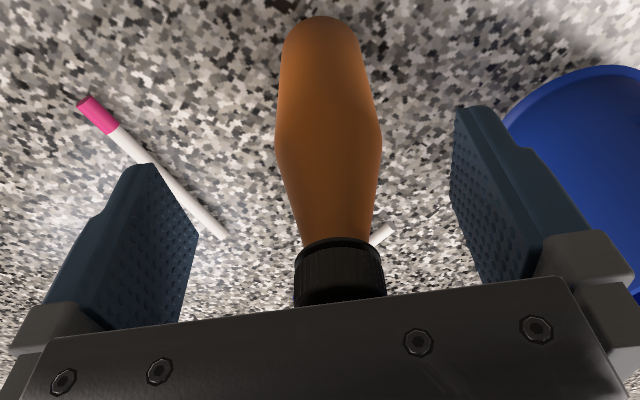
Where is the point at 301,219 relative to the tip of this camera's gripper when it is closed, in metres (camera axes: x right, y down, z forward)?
(-0.002, 0.013, -0.010)

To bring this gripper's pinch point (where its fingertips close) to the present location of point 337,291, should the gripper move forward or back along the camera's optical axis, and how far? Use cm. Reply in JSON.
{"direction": "back", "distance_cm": 3.4}

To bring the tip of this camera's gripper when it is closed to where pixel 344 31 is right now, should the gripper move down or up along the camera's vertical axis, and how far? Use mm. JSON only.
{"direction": "up", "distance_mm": 78}

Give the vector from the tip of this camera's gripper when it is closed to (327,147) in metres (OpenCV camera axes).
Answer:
(0.006, -0.011, -0.003)

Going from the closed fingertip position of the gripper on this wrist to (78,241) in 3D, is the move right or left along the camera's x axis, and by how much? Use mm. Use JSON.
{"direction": "left", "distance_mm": 60}

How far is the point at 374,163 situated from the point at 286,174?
31 mm

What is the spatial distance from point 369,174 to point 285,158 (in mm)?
31

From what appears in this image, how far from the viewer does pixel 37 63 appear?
0.215 m

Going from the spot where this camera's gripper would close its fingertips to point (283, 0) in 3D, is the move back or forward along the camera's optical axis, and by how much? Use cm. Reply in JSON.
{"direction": "forward", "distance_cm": 6.5}

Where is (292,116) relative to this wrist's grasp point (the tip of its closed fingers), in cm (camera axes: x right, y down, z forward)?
(-0.7, -2.4, 1.1)

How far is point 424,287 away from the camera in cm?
39.5

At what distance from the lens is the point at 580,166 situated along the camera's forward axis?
199 millimetres

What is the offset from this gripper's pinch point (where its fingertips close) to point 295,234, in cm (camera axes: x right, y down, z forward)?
(-1.8, 3.6, 19.7)

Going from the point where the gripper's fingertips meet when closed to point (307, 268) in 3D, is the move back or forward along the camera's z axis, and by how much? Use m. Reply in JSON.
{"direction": "back", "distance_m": 0.028}

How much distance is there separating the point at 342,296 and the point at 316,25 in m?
0.145

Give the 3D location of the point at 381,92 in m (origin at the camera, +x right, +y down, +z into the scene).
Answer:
(0.038, -0.066, 0.236)

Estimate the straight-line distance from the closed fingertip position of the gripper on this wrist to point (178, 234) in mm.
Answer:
49

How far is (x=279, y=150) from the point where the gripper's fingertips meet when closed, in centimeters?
2.1

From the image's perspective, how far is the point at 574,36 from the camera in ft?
0.705

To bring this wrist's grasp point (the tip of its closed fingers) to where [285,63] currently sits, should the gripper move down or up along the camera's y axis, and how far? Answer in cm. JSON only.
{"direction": "up", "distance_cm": 5.8}
